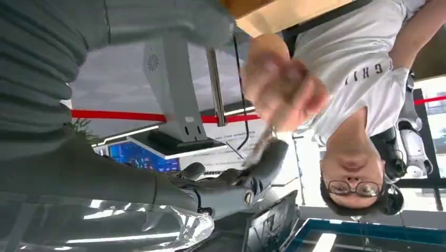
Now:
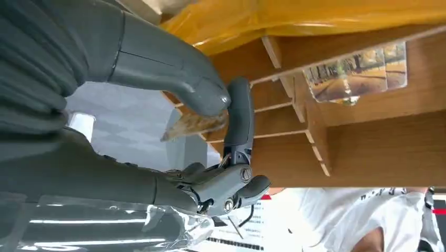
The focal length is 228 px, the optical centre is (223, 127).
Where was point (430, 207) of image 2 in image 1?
[410, 90]
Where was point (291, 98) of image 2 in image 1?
out of view
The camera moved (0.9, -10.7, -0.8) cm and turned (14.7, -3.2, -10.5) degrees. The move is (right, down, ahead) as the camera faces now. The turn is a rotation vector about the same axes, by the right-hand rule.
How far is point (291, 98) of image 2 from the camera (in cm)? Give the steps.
In image 1: out of view, so can't triangulate
Estimated depth ≈ 15.0 cm
